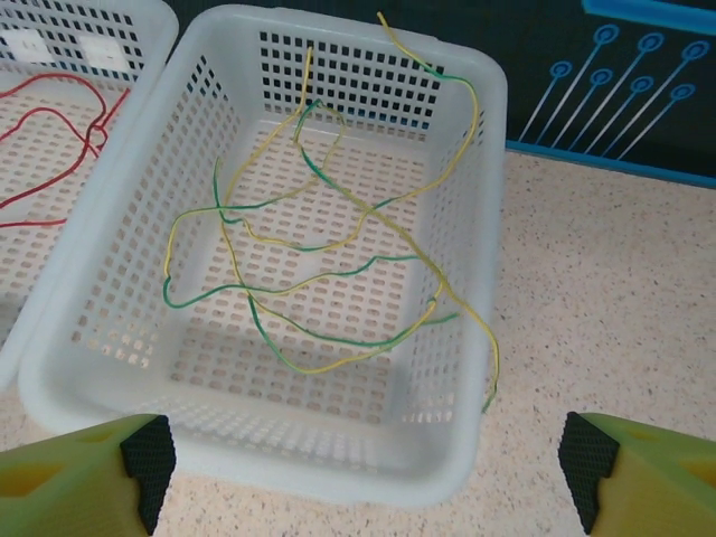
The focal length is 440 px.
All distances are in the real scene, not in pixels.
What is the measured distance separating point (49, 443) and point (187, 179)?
1.037 feet

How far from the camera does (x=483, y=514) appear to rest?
1.067ft

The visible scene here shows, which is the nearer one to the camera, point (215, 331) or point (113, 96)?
point (215, 331)

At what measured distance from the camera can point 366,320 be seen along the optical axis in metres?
0.372

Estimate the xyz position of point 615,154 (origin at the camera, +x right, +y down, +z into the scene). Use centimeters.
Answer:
(27.6, -12.7, 46.8)

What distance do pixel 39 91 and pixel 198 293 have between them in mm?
284

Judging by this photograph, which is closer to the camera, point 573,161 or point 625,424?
point 625,424

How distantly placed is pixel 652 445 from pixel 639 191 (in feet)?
1.498

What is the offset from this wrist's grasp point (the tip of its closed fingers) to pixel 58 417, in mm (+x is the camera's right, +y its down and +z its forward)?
(-166, 45, 144)

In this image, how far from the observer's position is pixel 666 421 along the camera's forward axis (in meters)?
0.359

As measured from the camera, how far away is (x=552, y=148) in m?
0.473

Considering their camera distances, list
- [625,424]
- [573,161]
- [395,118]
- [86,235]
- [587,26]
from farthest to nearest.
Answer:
[573,161]
[395,118]
[587,26]
[86,235]
[625,424]

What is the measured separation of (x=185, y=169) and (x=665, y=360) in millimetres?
441

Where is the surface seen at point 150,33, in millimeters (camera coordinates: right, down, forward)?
(-180, -207, 373)

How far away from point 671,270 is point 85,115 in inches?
23.36

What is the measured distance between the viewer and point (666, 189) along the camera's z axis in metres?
0.449

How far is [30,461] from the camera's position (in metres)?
0.072

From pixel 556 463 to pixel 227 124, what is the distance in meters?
0.404

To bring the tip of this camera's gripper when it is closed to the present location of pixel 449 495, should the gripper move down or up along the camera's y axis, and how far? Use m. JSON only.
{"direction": "down", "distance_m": 0.085}

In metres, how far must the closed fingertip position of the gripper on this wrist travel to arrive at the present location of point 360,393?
0.264

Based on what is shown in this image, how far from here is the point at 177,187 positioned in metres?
0.349

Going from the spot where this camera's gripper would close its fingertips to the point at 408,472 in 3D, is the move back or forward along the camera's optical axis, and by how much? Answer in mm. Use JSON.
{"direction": "forward", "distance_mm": 153}

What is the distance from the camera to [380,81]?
0.389 meters

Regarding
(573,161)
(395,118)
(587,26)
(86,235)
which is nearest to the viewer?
(86,235)

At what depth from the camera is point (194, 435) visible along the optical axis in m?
0.243

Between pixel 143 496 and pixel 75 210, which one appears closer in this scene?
pixel 143 496

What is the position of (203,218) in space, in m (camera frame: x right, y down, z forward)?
(-0.138, -0.048, 0.385)
